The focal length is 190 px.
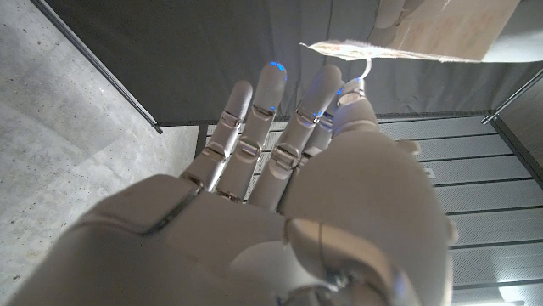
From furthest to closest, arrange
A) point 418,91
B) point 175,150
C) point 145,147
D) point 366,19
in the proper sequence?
1. point 175,150
2. point 145,147
3. point 418,91
4. point 366,19

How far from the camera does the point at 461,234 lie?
51.69 inches

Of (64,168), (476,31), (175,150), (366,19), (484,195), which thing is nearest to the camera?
(476,31)

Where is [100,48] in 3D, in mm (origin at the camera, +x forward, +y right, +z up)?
(600, -554, 328)

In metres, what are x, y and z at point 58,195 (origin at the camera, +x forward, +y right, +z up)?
(0.590, -0.677, -0.102)

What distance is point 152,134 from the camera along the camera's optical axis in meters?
1.06

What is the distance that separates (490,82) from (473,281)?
3.755ft

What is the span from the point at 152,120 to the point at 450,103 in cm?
135.2

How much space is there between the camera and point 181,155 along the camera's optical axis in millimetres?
1388

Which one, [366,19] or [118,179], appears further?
[118,179]

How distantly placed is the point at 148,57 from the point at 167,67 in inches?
2.24

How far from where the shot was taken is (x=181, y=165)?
1.37 metres

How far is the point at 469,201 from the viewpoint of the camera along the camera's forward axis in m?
1.43

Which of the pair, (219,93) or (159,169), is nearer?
(219,93)

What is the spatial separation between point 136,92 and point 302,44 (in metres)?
0.66

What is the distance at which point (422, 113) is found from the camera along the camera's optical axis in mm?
879

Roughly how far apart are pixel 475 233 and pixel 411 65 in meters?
1.37

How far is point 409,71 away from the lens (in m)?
0.69

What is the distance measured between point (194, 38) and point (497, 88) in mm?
1179

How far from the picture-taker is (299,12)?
52.1cm

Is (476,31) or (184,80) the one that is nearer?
(476,31)

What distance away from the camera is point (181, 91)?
2.438ft

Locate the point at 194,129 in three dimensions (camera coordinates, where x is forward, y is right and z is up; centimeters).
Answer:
(161.9, -68.8, 23.9)
